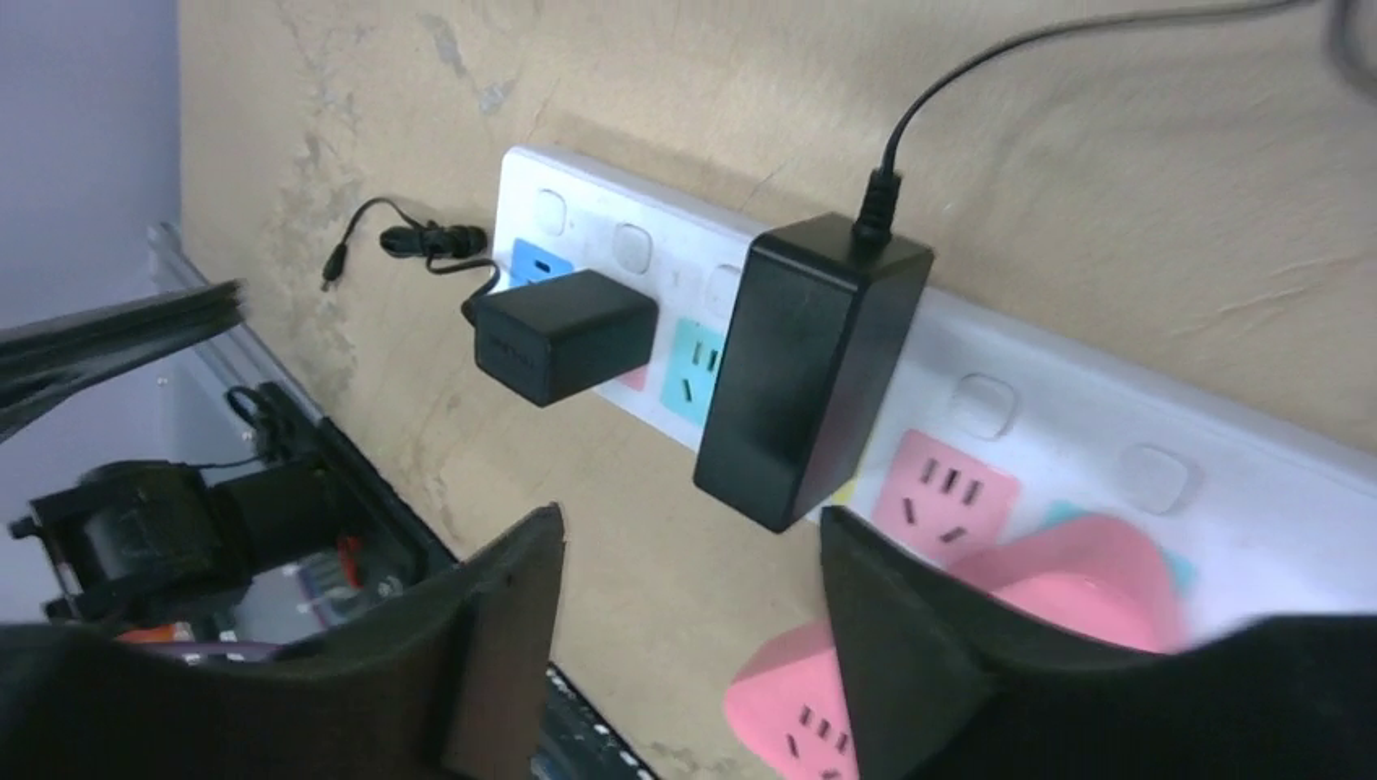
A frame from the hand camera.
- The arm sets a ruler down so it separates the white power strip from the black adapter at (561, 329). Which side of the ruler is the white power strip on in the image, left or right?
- right
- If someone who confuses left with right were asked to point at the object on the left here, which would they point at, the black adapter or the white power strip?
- the white power strip
